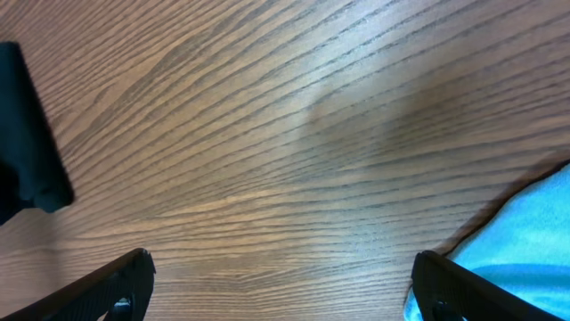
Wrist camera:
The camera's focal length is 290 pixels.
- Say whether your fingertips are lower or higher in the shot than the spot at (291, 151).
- Lower.
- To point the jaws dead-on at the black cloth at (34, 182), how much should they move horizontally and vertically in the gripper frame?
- 25.9 centimetres to the left, 7.4 centimetres down.
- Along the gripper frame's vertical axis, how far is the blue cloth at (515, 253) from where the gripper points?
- 5.2 centimetres down.
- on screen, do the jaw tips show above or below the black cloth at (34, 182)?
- Below.
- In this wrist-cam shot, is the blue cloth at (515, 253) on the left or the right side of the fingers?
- Right.
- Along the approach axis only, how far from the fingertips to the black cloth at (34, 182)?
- Approximately 18.6 centimetres.
